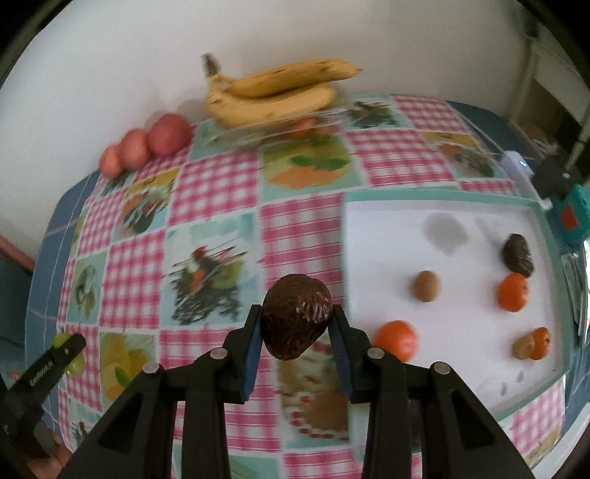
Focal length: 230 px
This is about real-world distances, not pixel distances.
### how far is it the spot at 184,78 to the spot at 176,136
12.3 centimetres

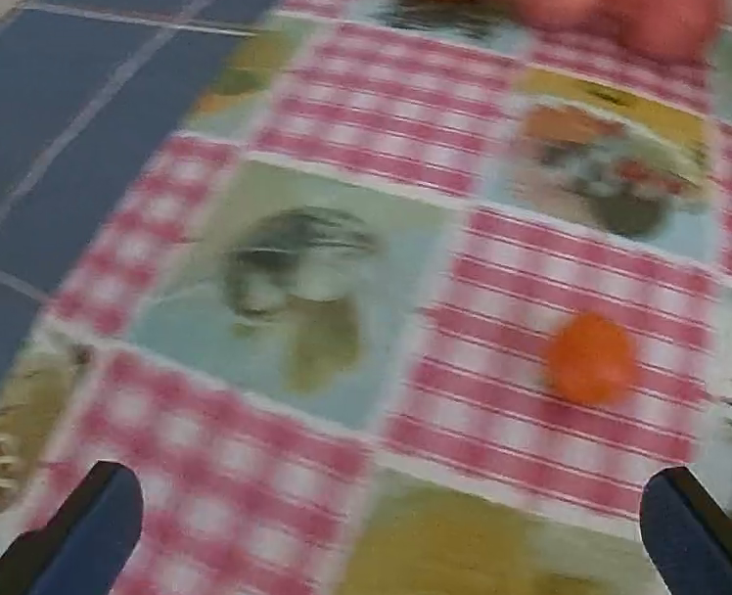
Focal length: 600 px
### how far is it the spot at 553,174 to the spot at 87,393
23.7 centimetres

